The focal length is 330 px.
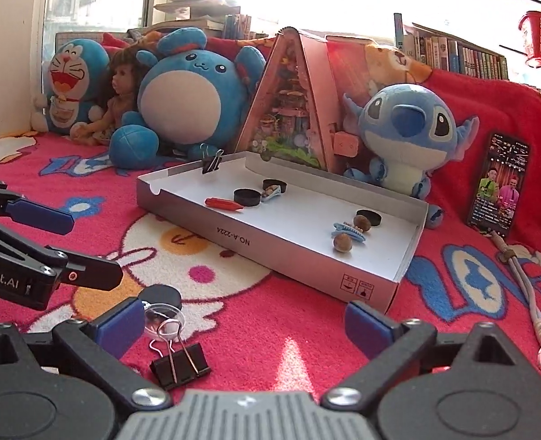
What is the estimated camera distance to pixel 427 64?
1.712 feet

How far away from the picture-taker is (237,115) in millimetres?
543

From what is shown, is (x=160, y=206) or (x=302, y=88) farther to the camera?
(x=302, y=88)

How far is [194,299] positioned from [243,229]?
0.08m

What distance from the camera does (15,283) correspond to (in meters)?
0.11

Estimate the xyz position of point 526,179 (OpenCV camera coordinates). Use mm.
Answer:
(414, -64, 418)

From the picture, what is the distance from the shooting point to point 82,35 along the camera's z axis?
0.69 meters

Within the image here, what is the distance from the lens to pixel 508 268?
0.35 metres

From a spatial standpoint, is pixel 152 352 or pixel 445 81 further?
pixel 445 81

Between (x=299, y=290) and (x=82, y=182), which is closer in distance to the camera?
(x=299, y=290)

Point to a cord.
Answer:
(530, 294)

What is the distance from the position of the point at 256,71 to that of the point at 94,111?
0.40 metres

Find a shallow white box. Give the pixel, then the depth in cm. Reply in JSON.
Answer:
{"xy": [297, 256], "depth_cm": 27.5}

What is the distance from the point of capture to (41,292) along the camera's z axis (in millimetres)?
125

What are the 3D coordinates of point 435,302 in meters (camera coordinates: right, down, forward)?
(0.153, 0.075, 0.275)

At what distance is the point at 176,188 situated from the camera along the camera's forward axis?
0.42 meters

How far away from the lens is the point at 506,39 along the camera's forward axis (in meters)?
0.48

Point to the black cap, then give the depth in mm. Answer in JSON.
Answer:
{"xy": [162, 295], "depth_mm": 235}

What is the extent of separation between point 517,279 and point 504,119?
27.3cm

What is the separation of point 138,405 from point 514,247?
1.722ft

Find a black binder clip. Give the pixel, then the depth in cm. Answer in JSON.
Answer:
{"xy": [180, 361], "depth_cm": 18.2}

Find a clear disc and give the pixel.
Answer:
(165, 317)
